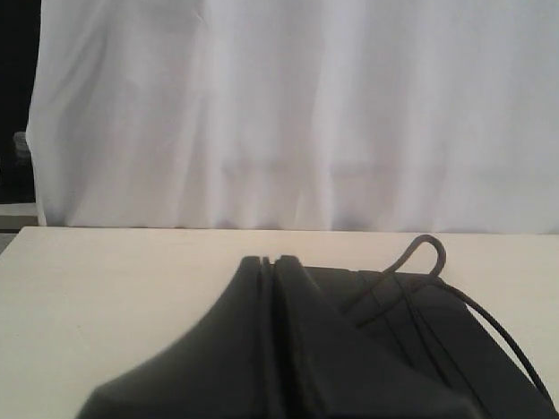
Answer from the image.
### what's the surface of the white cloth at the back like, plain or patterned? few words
plain, with soft vertical folds

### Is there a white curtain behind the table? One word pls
Yes

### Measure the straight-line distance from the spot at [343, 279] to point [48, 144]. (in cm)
Roughly 44.9 centimeters in a straight line.

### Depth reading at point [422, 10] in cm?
64.3 centimeters, roughly.

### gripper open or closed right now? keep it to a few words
closed, or very nearly

